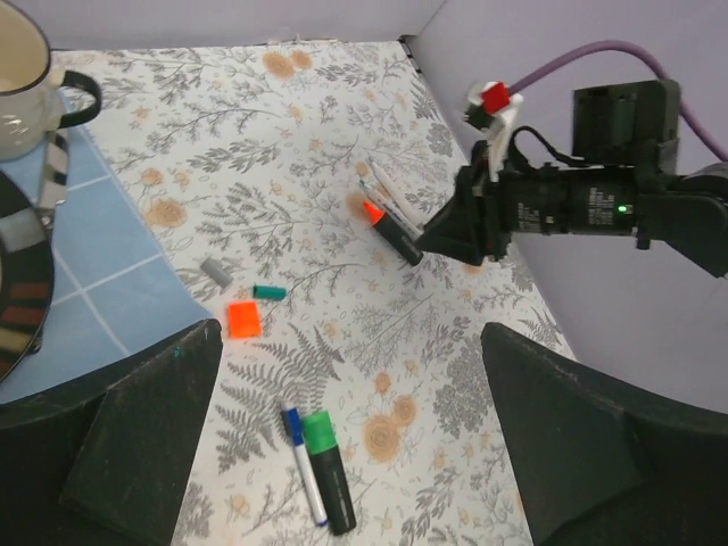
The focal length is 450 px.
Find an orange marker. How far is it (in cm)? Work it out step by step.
Location: (388, 228)
Opposite edges: (364, 203), (420, 261)
Span in pixels = sqrt((420 - 364)**2 + (261 - 203)**2) = 81 px
Physical span ~ 9.8 cm
Distance from the camera = focal length * physical span / span in pixels = 450 * 9.8 / 81 = 54.4 cm
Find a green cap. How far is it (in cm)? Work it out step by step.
Location: (320, 437)
Opposite edges: (313, 414), (323, 450)
Span in pixels = sqrt((323 - 313)**2 + (450 - 414)**2) = 37 px
Physical span ~ 3.3 cm
Distance from the camera = focal length * physical span / span in pixels = 450 * 3.3 / 37 = 40.1 cm
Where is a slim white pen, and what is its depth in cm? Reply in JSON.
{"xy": [289, 410], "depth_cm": 39.5}
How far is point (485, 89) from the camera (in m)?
0.35
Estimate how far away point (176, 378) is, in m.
0.11
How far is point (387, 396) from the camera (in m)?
0.47
